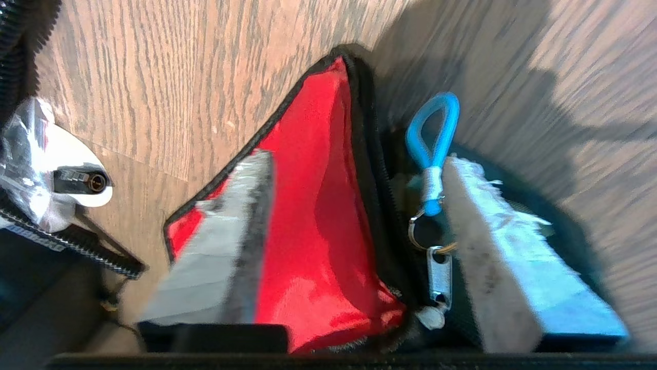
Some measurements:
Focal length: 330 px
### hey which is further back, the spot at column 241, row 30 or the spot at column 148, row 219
The spot at column 148, row 219.

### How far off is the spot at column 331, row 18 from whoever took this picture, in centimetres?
Roughly 22.7 cm.

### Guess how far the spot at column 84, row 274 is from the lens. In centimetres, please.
Roughly 46.4 cm.

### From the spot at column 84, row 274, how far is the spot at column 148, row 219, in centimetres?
Roughly 16.1 cm.

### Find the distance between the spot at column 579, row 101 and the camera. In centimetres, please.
Roughly 21.9 cm.

